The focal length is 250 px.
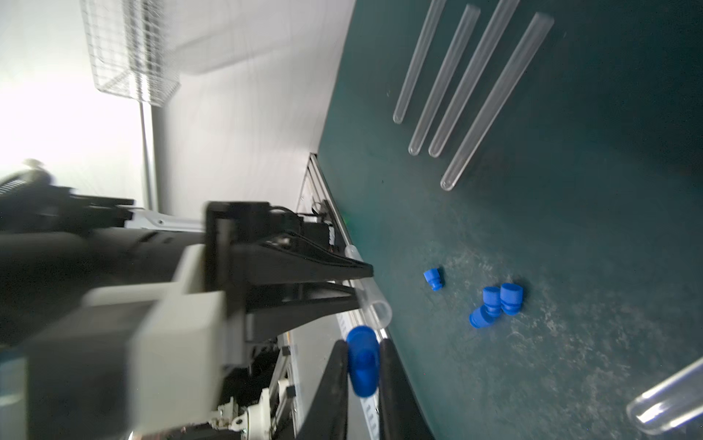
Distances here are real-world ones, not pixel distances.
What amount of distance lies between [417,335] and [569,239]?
0.187m

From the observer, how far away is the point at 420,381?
0.937 ft

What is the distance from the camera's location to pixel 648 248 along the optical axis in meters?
0.142

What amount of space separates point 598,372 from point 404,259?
0.198m

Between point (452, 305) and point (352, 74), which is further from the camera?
point (352, 74)

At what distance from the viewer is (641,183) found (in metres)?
0.147

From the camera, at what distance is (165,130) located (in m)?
0.583

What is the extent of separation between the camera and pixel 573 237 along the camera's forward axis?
0.173m

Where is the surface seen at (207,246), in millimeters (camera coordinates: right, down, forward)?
(-90, 18, 146)

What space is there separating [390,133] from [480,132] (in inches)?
6.44

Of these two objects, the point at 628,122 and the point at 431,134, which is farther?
the point at 431,134

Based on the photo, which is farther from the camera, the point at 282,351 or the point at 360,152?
the point at 282,351

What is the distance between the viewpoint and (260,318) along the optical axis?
0.479 ft

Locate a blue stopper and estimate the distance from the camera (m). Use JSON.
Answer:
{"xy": [364, 362], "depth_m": 0.084}

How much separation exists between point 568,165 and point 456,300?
14.6cm

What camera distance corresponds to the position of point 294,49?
22.67 inches

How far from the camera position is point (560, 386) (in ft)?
0.565

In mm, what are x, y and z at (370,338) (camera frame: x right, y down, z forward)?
(4, 43, 91)
